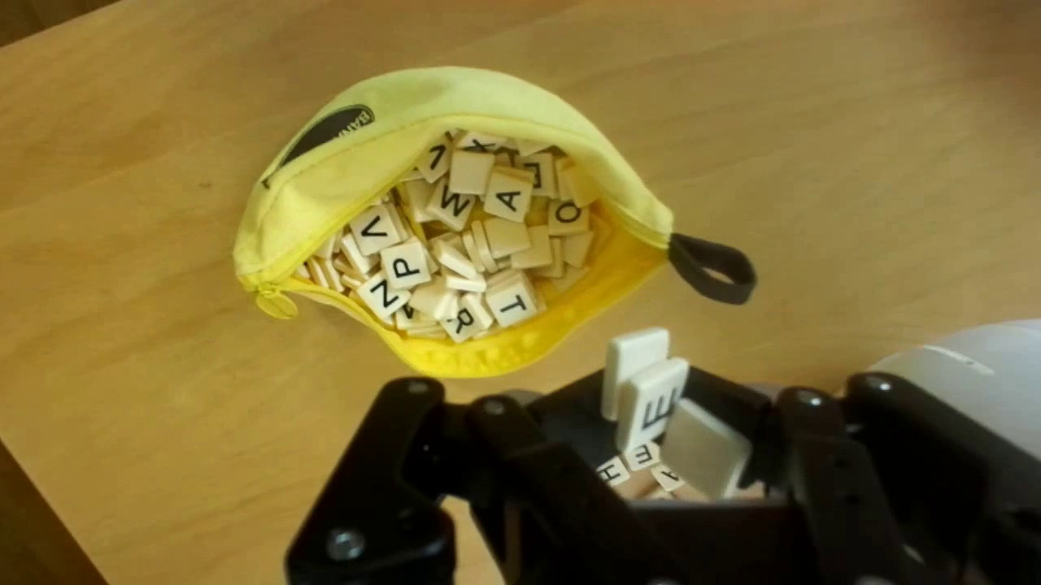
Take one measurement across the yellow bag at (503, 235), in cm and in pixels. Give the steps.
Real size ≈ 13.3 cm
Edge pixels: (450, 376), (557, 96)
Size in the image = √((557 − 450)² + (376 − 96)²) = 300 px
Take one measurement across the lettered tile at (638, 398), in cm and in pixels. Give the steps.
Real size ≈ 1.2 cm
Edge pixels: (621, 390), (669, 414)
Size in the image = √((669 − 621)² + (414 − 390)²) = 54 px
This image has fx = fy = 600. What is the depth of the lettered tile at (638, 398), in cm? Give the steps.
Distance = focal length × real size / size in the image = 600 × 1.2 / 54 = 13.3 cm
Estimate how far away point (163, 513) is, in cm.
34.5
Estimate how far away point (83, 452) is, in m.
0.33
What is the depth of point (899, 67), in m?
0.26
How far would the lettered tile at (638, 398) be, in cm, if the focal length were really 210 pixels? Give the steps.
Distance = focal length × real size / size in the image = 210 × 1.2 / 54 = 4.7 cm
